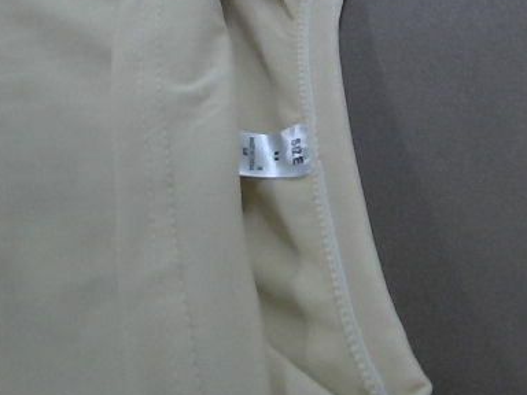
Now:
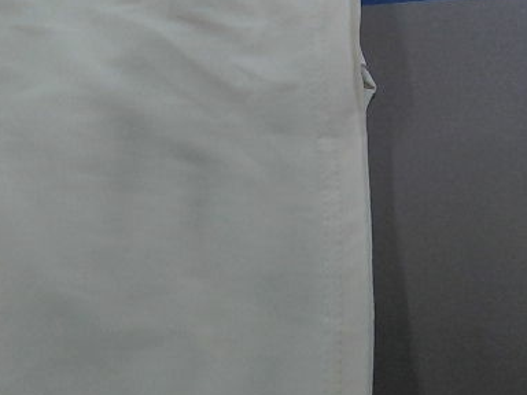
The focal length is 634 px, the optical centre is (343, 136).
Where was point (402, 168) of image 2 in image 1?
[411, 59]
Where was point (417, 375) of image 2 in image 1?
[473, 289]
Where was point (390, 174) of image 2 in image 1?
[398, 68]
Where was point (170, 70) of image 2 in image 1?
out of view
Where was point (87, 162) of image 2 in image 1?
[14, 97]
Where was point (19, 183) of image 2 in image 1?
out of view
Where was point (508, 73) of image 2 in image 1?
out of view
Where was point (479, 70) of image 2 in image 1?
out of view
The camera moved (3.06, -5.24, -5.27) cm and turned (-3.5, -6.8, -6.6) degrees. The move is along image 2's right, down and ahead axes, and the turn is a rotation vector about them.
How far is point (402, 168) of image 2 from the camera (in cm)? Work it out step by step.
Match in image 1: (411, 59)
Lens distortion: small
With the camera's turn undone = (411, 59) rotated by (3.5, 6.8, 6.6) degrees = (500, 30)
Shift in y = 30 - 168 = -138 px
Pixels from centre = 30 - 136 = -106 px
Depth = (focal length · move down - pixels from centre · move ahead) / shift = (634 · (-5.24) - (-106) · (-5.27)) / (-138) = (-3322.16 - 558.62) / (-138) = -3880.78 / (-138) = 28.1 cm
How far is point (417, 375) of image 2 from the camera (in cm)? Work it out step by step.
Match in image 1: (473, 289)
Lens distortion: small
With the camera's turn undone = (473, 289) rotated by (3.5, 6.8, 6.6) degrees = (534, 271)
Shift in x = 534 - 417 = 117 px
Pixels from centre = 534 - 343 = 191 px
Depth = (focal length · move right - pixels from centre · move ahead) / shift = (634 · 3.06 - 191 · (-5.27)) / 117 = (1940.04 - (-1006.57)) / 117 = 2946.61 / 117 = 25.2 cm
